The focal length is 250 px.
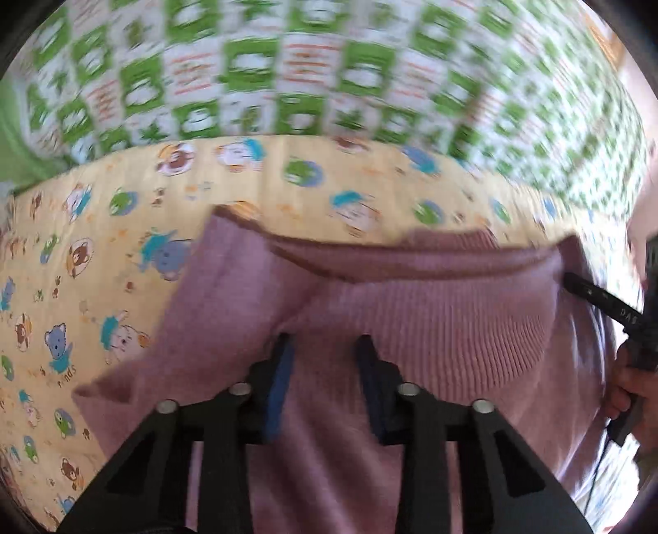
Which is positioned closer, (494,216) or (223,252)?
(223,252)

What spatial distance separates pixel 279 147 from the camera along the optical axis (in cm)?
15.8

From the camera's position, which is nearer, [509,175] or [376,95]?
[376,95]

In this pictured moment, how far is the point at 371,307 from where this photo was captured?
13.4cm

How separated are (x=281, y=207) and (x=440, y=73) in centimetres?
14.7

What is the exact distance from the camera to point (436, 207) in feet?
0.534

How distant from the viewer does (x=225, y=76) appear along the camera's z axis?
111 millimetres

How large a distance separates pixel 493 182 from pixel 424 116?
3.98 inches

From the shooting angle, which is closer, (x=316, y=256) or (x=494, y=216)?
(x=316, y=256)

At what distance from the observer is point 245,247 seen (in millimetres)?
134

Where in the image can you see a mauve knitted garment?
[432,325]

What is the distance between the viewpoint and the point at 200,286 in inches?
4.85

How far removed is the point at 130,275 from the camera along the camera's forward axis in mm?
114

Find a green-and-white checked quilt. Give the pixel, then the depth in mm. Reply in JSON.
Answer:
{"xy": [329, 70], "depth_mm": 120}

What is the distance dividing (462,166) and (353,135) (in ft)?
0.336

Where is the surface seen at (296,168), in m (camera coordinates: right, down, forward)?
(-0.018, -0.071, 0.155)

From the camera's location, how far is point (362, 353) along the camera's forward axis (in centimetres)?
11.3

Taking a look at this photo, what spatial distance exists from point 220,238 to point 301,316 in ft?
0.201

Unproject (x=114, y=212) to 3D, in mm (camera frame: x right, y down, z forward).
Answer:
(-138, -42, 122)
